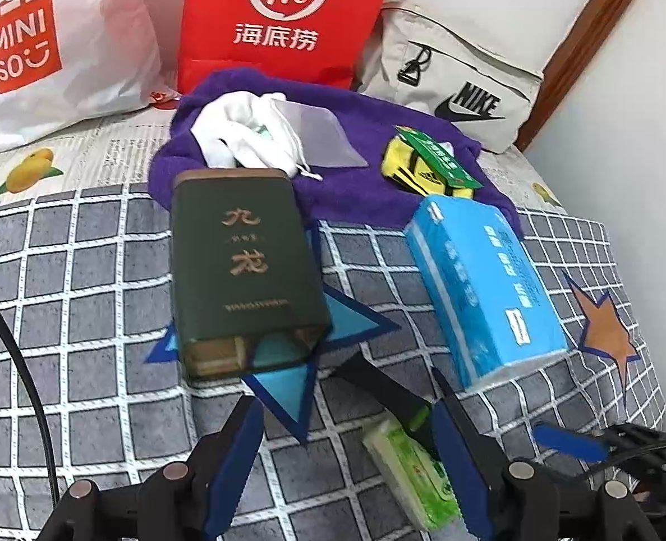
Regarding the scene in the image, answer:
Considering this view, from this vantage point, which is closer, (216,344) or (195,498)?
(195,498)

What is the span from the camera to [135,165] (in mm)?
284

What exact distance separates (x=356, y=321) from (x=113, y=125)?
344mm

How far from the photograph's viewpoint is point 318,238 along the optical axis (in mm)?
284

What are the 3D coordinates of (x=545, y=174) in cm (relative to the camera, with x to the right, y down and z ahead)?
(50.8, -25.2, 70.4)

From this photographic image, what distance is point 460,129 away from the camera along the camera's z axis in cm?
48.2

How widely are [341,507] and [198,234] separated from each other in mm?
177

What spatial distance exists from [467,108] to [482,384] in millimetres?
412

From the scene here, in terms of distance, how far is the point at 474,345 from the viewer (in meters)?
0.23

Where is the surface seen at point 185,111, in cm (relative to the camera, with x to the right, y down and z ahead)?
(-14.2, -15.7, 28.7)

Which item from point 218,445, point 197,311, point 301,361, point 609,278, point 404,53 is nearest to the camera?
point 218,445

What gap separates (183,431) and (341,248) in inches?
7.24

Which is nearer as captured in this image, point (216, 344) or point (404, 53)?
point (216, 344)

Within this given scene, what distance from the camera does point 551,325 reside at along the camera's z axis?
230mm

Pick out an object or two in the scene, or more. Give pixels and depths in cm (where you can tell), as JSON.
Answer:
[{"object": "white Miniso bag", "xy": [27, 50]}, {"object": "black strap", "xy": [382, 385], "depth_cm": 20.8}, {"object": "blue tissue pack", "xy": [482, 285], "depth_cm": 23.4}, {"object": "green tissue packet", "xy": [409, 471], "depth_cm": 16.9}, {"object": "red paper bag", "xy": [287, 5]}, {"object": "checked bed cover", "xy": [72, 285], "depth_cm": 19.4}]

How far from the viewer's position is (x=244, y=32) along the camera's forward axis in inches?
12.87

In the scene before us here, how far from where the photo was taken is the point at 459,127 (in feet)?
1.57

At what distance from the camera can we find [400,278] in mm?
291
